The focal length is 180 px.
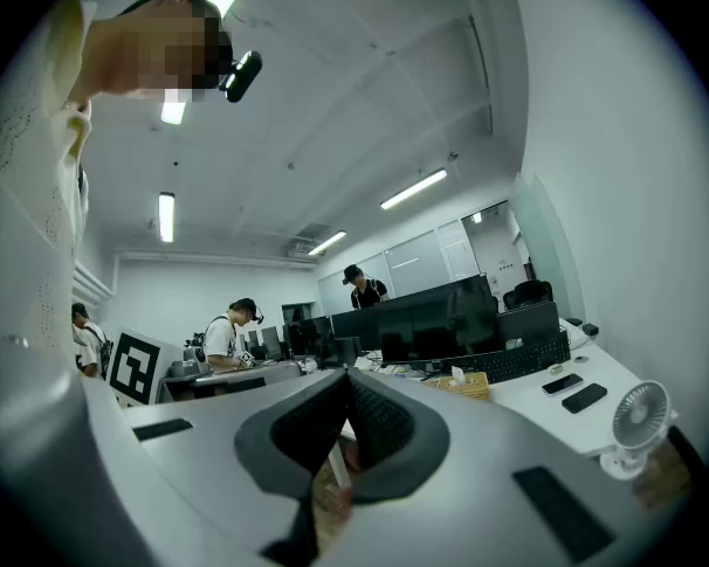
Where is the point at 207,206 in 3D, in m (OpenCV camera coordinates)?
(-2.575, -1.357, 2.403)

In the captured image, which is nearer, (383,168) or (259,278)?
(383,168)

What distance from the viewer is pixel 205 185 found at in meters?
2.012

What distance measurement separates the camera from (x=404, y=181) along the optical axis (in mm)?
3051

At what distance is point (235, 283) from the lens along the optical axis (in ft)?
11.827

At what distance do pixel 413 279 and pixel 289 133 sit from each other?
3.130m

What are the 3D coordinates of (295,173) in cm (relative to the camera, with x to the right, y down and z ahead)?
(-94.3, -177.0, 247.9)

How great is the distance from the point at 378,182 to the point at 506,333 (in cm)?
333.2

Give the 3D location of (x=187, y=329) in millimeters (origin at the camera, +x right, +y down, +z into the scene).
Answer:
(-3314, 925, 2663)

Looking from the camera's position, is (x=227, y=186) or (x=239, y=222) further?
(x=239, y=222)

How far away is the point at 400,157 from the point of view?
259.5 centimetres

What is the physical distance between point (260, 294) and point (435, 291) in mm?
4128

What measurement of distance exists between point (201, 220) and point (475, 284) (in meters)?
4.161

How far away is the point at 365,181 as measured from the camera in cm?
306.5

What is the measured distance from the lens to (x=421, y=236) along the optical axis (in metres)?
3.180

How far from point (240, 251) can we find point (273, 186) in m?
1.903

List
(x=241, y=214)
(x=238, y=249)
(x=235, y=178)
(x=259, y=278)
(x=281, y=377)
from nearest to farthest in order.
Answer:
(x=281, y=377) < (x=235, y=178) < (x=241, y=214) < (x=238, y=249) < (x=259, y=278)

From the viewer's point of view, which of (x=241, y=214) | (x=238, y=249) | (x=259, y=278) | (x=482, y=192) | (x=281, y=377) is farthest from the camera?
(x=259, y=278)

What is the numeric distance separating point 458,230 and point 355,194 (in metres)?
2.090

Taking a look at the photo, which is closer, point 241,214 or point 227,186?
point 227,186

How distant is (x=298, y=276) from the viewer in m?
4.810

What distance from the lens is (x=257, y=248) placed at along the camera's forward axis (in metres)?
3.957

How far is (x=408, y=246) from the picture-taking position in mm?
3355
